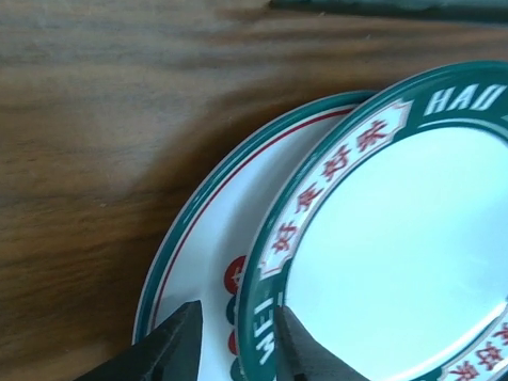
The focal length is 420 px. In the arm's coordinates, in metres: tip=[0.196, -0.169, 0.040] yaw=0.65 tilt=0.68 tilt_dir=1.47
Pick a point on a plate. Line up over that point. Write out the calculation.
Plate: pixel (417, 241)
Spot straight below the gripper: (216, 290)
Error right in the image: about 0.110 m
Error up in the image: about 0.002 m
Image right, in the arm's axes = (cos(yaw), sin(yaw)) = (cos(0.65), sin(0.65)) = (0.796, 0.605)
Image up, in the arm's axes = (-sin(yaw), cos(yaw)) = (-0.605, 0.796)
Move = error right * image right + error up * image up = 0.110 * (0.796, 0.605) + 0.002 * (-0.605, 0.796) = (0.086, 0.068) m
Target = tip + move = (0.196, -0.169) + (0.086, 0.068) = (0.282, -0.101) m
Length of the move = sqrt(0.086^2 + 0.068^2) = 0.110 m
Lined up before moving (within 0.02 m)? 0.110 >= 0.02, so no
